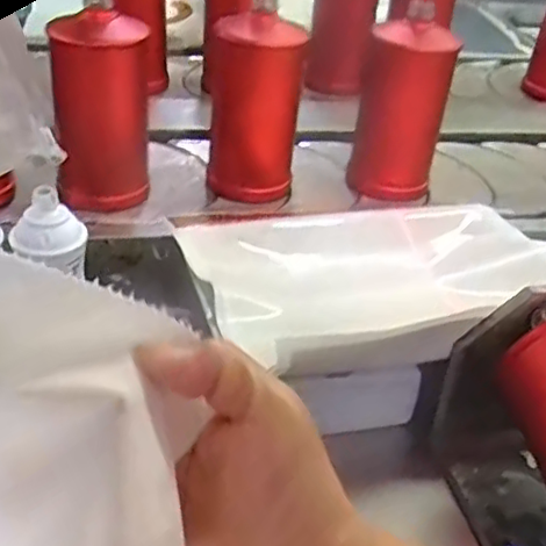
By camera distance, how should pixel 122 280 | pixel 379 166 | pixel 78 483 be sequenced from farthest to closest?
pixel 379 166 → pixel 122 280 → pixel 78 483

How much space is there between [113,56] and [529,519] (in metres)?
0.49

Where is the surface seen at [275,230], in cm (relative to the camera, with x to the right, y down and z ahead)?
(0.2, -3.5, 60.0)

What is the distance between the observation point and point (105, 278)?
0.65 metres

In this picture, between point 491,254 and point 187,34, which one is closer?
point 491,254

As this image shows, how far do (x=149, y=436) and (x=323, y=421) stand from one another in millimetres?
307

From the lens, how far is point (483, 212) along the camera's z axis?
26.15 inches

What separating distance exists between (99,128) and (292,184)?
221 mm

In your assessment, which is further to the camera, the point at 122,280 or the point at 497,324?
the point at 122,280

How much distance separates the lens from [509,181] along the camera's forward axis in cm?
86.2

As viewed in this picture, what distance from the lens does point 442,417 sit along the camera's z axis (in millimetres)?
480

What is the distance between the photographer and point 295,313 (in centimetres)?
55.9

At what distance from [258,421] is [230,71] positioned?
0.48m

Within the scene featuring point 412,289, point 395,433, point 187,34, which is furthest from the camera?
point 187,34

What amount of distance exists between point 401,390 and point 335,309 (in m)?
0.09

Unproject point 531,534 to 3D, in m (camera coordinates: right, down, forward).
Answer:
(0.153, 0.156, 0.435)

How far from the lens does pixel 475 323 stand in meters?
0.46

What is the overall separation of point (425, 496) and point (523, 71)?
790mm

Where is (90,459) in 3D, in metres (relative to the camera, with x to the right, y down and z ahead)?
(-0.059, 0.060, 0.233)

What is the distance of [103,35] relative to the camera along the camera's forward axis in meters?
0.62

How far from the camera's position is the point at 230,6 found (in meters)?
0.90

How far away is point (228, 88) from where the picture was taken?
2.212ft

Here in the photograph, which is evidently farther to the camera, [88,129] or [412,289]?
[88,129]
